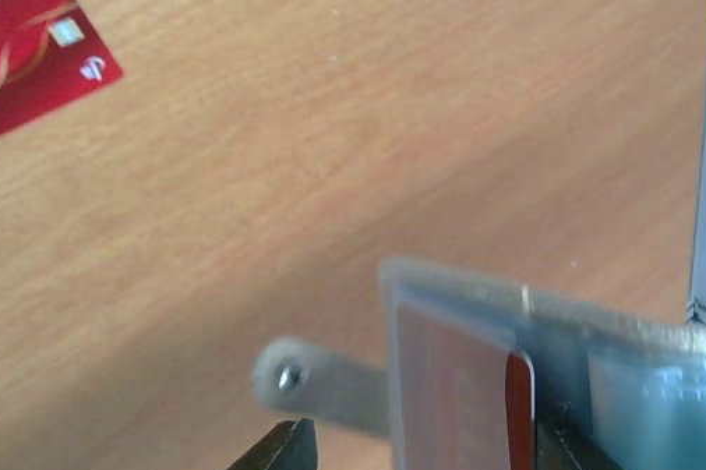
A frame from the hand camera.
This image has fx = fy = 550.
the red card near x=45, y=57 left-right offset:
Left by 6.6 inches
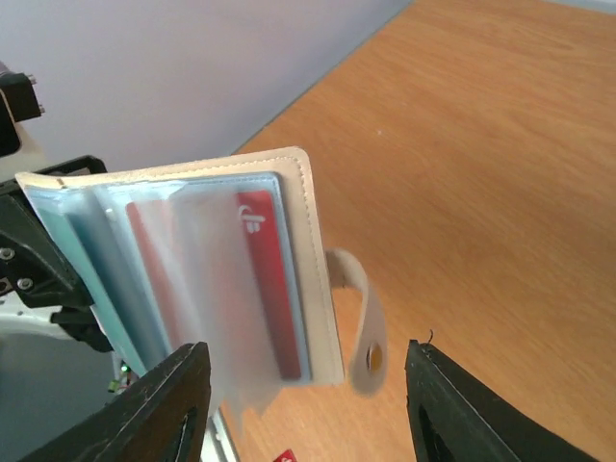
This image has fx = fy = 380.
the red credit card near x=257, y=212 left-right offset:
Left by 0.7 inches
